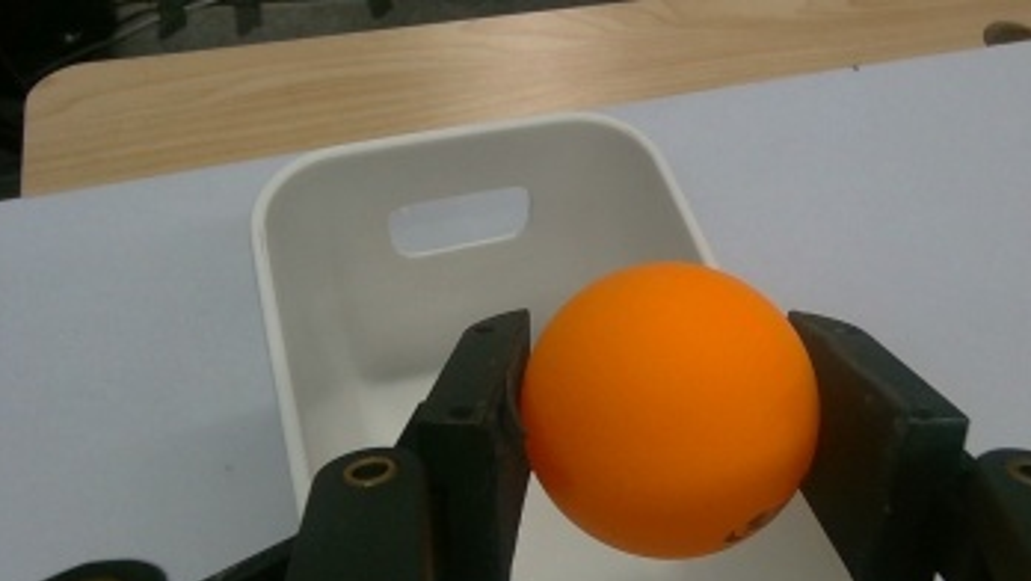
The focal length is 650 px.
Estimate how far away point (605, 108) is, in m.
0.32
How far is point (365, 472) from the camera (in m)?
0.07
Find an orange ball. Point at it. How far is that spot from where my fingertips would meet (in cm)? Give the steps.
Where the fingertips would meet: pixel (650, 367), depth ≈ 11.2 cm
Orange ball: pixel (668, 380), depth ≈ 8.3 cm
Forward = object depth − fingertip depth = 8.3 − 11.2 = -2.9 cm
Right of the fingertips ≈ 0.0 cm
Down from the fingertips ≈ 0.1 cm
Distance = √(forward² + right² + down²) = √((-2.9)² + 0.0² + 0.1²) = 2.9 cm
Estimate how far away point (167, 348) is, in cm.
23.5
